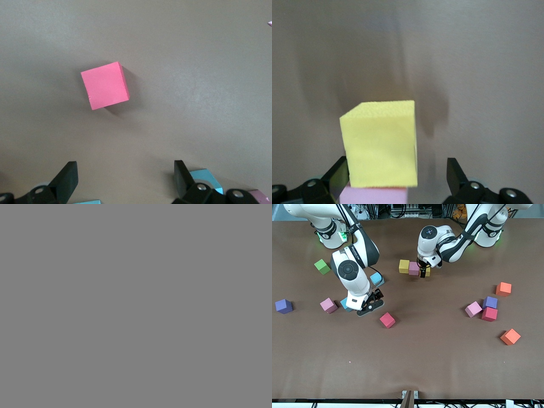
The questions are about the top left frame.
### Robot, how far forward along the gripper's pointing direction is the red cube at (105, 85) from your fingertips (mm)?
Around 93 millimetres.

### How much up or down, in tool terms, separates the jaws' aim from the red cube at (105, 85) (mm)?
Up 76 millimetres.

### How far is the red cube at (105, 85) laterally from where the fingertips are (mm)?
Left 36 millimetres.

